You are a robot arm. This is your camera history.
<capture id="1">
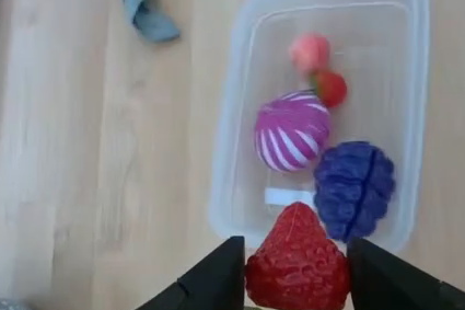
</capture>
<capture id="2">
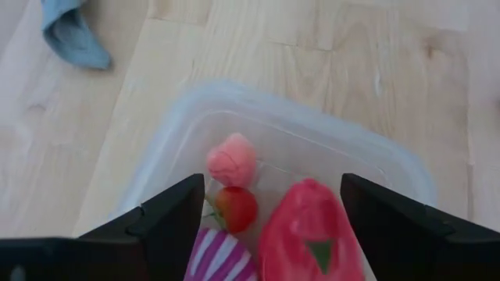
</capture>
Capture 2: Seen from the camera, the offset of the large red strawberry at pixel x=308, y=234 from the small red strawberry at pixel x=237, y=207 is 3.5 centimetres right, 0.9 centimetres down and 1.3 centimetres back.
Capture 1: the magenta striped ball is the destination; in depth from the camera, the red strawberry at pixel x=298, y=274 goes farther
